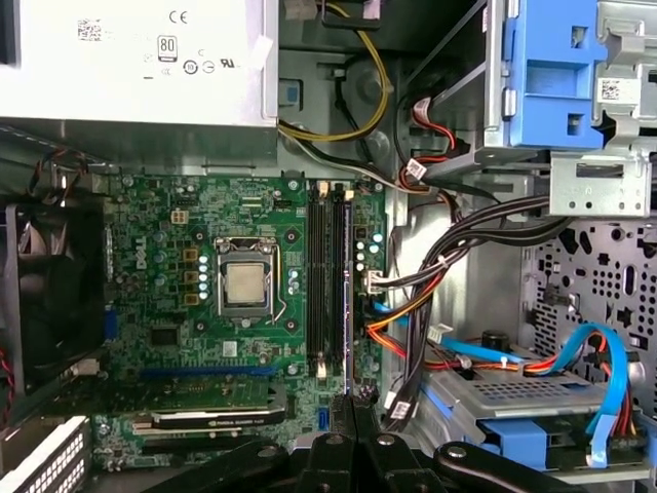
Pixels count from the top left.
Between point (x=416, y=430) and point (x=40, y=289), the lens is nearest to point (x=40, y=289).
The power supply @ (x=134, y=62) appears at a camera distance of 18.6 centimeters.
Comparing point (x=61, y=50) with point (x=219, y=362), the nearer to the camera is point (x=61, y=50).
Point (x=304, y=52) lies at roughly 34.4 centimeters from the camera.
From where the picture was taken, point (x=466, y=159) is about 22.9 centimeters away.
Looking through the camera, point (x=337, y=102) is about 34.8 centimeters away.
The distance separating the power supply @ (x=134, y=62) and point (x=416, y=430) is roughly 30.3 centimeters.
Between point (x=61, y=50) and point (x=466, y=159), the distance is 20.9 centimeters.
